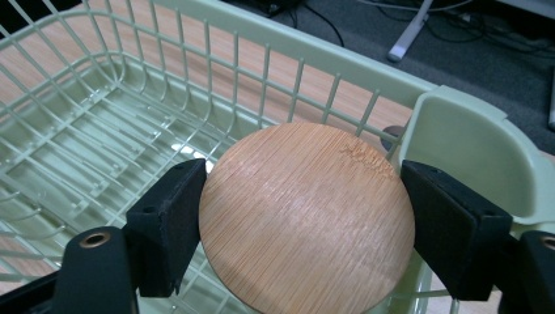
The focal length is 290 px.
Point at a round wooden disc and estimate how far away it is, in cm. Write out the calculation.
Location: (306, 219)
Endpoints: (200, 217), (412, 217)
Size in pixels = 412 - 200 = 212 px
Actual size ~ 6.4 cm
Depth = focal length * actual size / size in pixels = 290 * 6.4 / 212 = 8.8 cm
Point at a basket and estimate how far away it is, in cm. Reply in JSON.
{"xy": [143, 81], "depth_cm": 32.3}
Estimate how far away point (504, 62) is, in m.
1.467
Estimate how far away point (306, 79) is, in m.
0.398
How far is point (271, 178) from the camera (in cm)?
9.0
